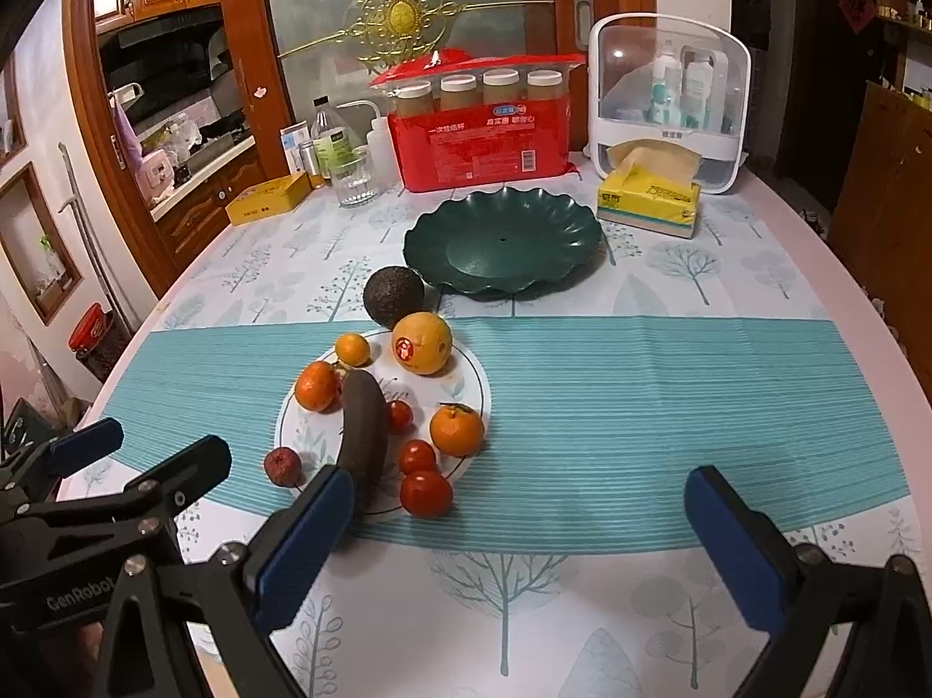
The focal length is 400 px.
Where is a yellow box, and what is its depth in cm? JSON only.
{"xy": [271, 198], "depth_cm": 63.7}
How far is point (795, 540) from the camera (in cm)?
21.5
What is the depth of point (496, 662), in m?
0.188
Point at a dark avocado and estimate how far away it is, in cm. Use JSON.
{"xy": [393, 294], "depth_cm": 35.6}
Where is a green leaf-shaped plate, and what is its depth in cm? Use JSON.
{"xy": [508, 239], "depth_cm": 48.5}
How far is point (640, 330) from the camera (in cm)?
37.1
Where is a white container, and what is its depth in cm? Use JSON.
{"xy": [379, 139], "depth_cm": 62.1}
